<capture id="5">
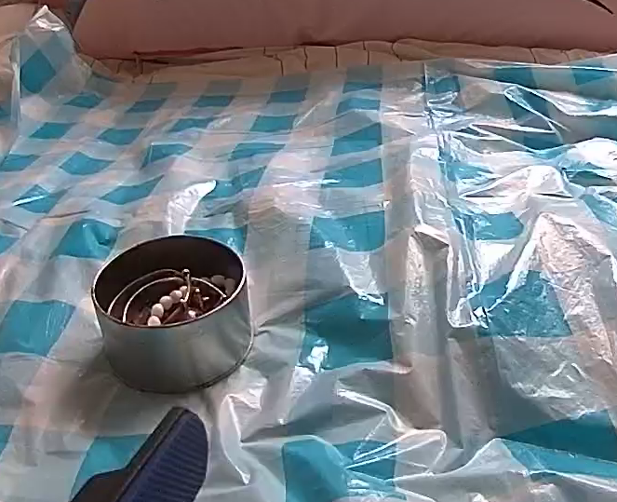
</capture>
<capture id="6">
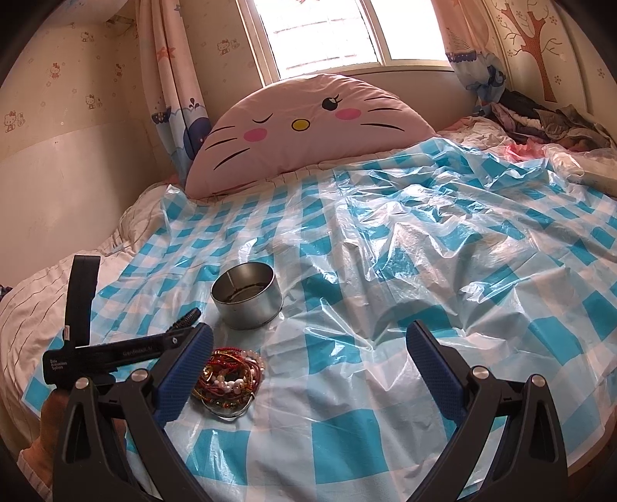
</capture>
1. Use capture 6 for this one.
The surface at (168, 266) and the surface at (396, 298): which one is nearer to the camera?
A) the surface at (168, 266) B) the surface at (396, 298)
B
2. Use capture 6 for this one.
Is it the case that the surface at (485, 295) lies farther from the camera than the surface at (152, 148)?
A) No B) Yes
A
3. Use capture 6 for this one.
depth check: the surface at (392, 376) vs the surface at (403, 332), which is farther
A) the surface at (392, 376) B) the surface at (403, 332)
B
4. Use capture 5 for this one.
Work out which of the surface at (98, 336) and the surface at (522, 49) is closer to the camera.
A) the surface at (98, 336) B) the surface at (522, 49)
A
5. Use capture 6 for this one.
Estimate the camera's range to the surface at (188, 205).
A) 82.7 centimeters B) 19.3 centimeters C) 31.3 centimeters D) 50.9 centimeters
A
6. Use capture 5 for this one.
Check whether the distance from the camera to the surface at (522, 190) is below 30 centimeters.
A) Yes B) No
B
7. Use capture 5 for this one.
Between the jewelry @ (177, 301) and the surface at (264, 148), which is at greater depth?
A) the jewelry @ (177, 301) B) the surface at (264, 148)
B
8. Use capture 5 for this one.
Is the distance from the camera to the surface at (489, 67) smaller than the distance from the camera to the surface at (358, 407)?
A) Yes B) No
B
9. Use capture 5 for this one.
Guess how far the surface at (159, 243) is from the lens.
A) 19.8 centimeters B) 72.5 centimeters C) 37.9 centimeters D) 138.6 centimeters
C
